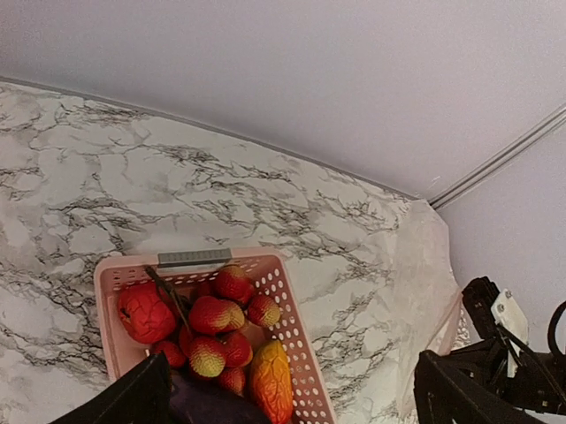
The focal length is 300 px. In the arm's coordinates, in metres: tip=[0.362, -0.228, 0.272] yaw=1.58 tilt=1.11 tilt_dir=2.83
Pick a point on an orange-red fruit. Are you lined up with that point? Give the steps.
Orange-red fruit: at (263, 313)
Where the gripper would land if lowered vertically: (164, 379)
Gap right in the image: about 0.093 m
Gap up in the image: about 0.085 m
Image right, in the arm's axes = (cos(yaw), sin(yaw)) = (cos(1.58), sin(1.58)) = (-0.009, 1.000)
Image up, in the arm's axes = (-sin(yaw), cos(yaw)) = (-1.000, -0.009)
Move = gap right * image right + gap up * image up = 0.093 * (-0.009, 1.000) + 0.085 * (-1.000, -0.009) = (-0.086, 0.092) m
Goal = tip + move = (0.362, -0.228) + (-0.086, 0.092) = (0.276, -0.136) m
Length of the move = sqrt((-0.086)^2 + 0.092^2) = 0.126 m
Lined up (within 0.02 m)? 0.126 >= 0.02, so no
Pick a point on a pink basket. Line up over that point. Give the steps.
Pink basket: at (187, 268)
Where the gripper would land if lowered vertically: (164, 379)
Gap right in the image: about -0.001 m
Gap up in the image: about 0.116 m
Image right, in the arm's axes = (cos(yaw), sin(yaw)) = (cos(1.58), sin(1.58)) = (-0.009, 1.000)
Image up, in the arm's axes = (-sin(yaw), cos(yaw)) = (-1.000, -0.009)
Move = gap right * image right + gap up * image up = -0.001 * (-0.009, 1.000) + 0.116 * (-1.000, -0.009) = (-0.116, -0.002) m
Goal = tip + move = (0.362, -0.228) + (-0.116, -0.002) = (0.246, -0.230) m
Length of the move = sqrt((-0.116)^2 + (-0.002)^2) = 0.116 m
Lined up before moving (within 0.02 m)? 0.116 >= 0.02, so no
